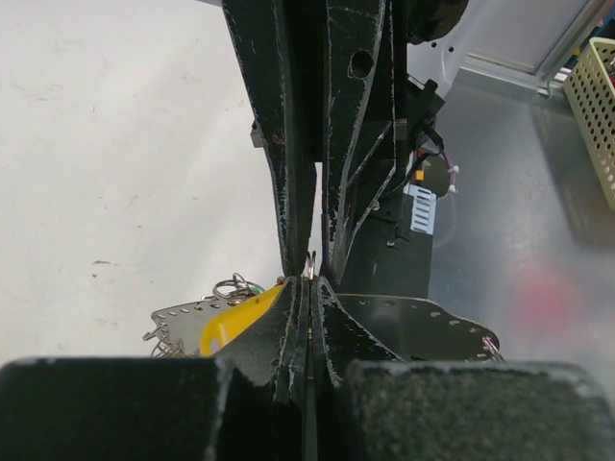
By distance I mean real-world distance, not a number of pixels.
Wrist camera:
distance from the point at (563, 421) to the point at (283, 353) is roughly 5.7 centimeters
The point at (563, 421) lies at roughly 3.0 centimeters from the camera.
The point at (3, 261) is at a depth of 43.8 centimeters.
The distance from the camera to the point at (609, 61) is 67.5 centimeters.
